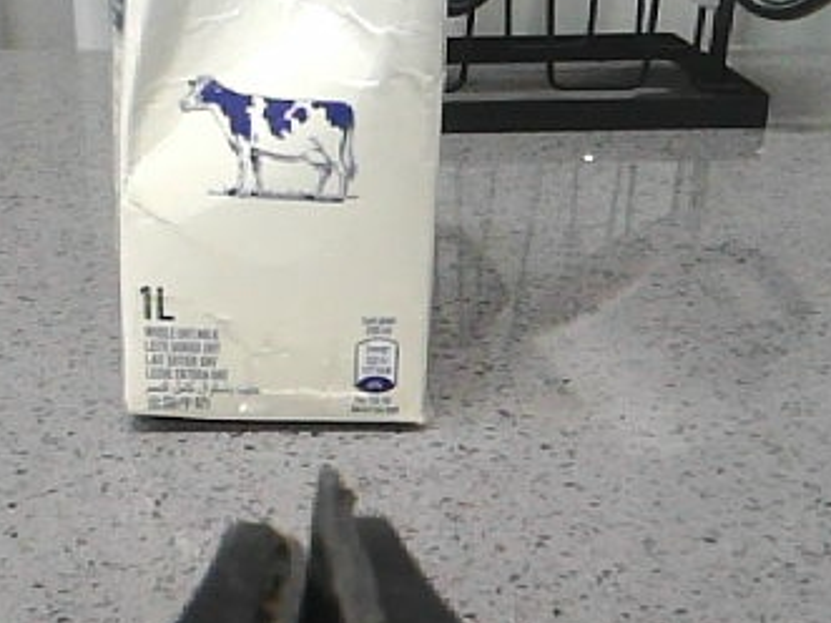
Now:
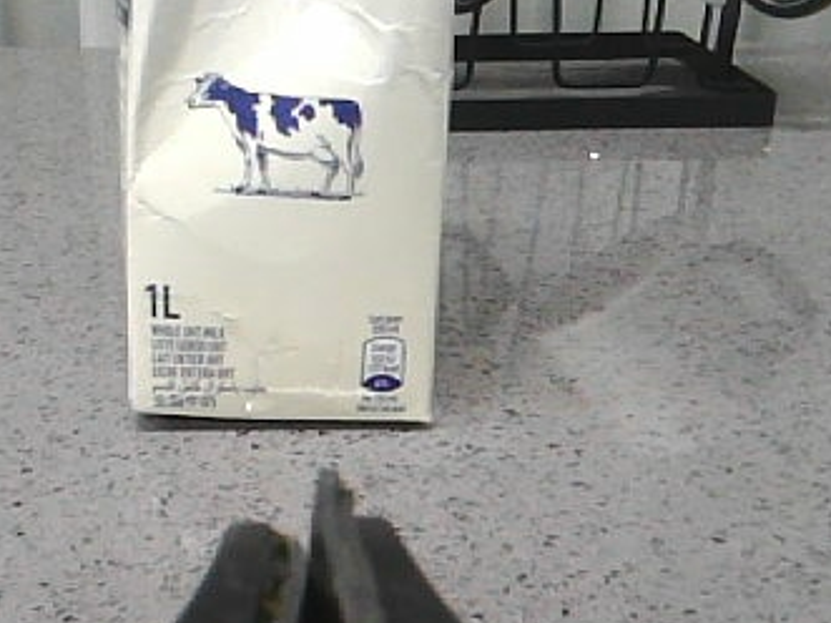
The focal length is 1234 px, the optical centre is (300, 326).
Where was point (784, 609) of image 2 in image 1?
[775, 608]
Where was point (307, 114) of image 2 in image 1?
[300, 116]
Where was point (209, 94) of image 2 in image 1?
[202, 96]
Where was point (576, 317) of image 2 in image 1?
[569, 318]
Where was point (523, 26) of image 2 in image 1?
[517, 28]
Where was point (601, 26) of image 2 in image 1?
[595, 28]
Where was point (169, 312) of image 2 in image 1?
[163, 314]
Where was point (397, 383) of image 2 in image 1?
[391, 384]
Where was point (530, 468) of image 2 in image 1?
[523, 469]
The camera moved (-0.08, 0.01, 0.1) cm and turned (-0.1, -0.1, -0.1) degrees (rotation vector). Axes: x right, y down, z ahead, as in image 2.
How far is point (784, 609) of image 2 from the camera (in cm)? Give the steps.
Same point in image 1: (775, 608)
Lens distortion: small
Without the rotation = (775, 608) rotated by (0.1, 0.1, 0.1) degrees = (777, 607)
Disparity in x = 777 − 784 = -7 px, too small to triangulate
Depth ≈ 24.0 cm
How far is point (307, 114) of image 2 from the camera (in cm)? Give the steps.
Same point in image 1: (300, 116)
Lens distortion: small
Without the rotation = (300, 116) rotated by (0.1, 0.1, 0.1) degrees = (303, 114)
Disparity in x = 303 − 307 = -4 px, too small to triangulate
Depth ≈ 26.5 cm
